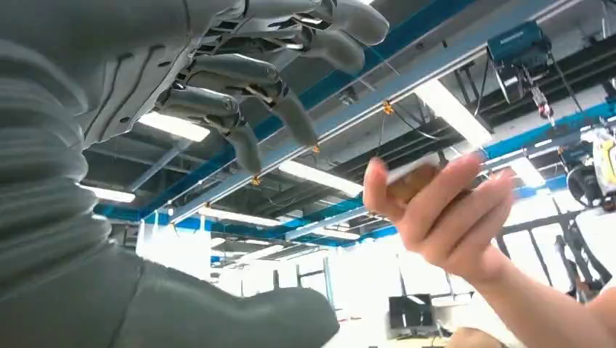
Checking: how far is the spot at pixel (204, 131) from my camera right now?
Approximately 257 centimetres.

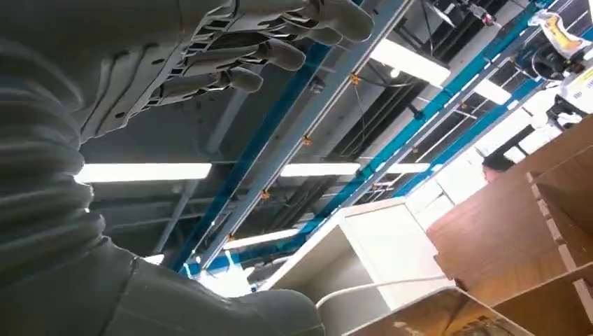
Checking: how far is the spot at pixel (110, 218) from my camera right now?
Approximately 326 centimetres.

